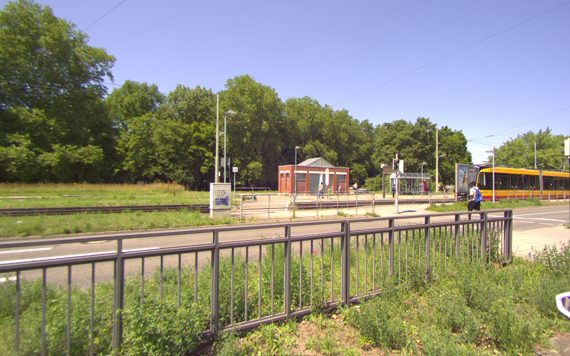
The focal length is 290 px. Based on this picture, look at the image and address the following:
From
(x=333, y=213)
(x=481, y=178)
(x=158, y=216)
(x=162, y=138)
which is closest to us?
(x=158, y=216)

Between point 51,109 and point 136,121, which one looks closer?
point 51,109

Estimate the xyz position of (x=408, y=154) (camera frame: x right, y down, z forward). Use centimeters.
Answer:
(2662, -538, 6407)

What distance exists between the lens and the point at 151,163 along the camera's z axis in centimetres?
4600

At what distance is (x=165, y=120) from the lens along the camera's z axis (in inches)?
2315

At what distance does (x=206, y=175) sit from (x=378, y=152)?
3556cm

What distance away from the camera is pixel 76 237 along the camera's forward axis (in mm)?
8325

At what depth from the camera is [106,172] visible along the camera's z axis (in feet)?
139

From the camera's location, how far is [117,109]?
62.6 meters

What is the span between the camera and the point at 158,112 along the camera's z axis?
190 feet

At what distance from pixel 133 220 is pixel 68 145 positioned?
33.5 m

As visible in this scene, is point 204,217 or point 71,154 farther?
point 71,154

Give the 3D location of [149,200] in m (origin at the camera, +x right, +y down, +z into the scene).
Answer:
(-8.75, 1.24, 18.55)

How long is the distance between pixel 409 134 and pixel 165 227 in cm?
6433

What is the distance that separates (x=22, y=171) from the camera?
30523 mm

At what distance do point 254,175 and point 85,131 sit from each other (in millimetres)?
27483

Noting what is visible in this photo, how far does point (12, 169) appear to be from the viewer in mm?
29872

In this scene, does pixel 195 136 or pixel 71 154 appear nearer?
pixel 71 154

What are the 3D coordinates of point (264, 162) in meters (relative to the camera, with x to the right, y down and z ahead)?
(-4.74, -3.49, 60.41)

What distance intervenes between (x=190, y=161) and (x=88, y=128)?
19738 mm

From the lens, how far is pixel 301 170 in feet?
109

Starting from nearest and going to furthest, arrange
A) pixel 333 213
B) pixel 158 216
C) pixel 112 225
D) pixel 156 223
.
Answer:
pixel 112 225, pixel 156 223, pixel 158 216, pixel 333 213

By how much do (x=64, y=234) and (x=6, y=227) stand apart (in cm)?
144
